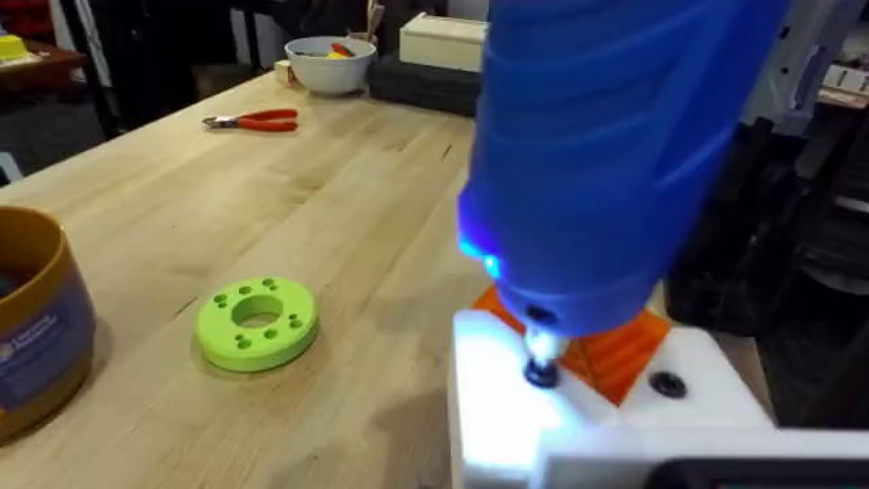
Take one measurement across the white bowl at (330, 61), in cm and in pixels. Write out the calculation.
Real span ≈ 12.5 cm
Edges: (291, 65), (367, 65)
Span in pixels = 367 − 291 = 76 px
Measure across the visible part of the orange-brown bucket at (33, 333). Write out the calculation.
Real span ≈ 12.9 cm
Edges: (48, 215), (48, 416)
Span in pixels = 416 − 215 = 201 px
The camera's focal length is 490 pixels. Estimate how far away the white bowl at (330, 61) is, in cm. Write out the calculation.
Distance = focal length × real span / span in pixels = 490 × 12.5 / 76 = 80.6 cm
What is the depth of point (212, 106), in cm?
78.5
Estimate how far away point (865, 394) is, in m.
0.23
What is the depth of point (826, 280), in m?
1.64
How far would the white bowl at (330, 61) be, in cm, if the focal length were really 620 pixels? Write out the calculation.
Distance = focal length × real span / span in pixels = 620 × 12.5 / 76 = 102.0 cm
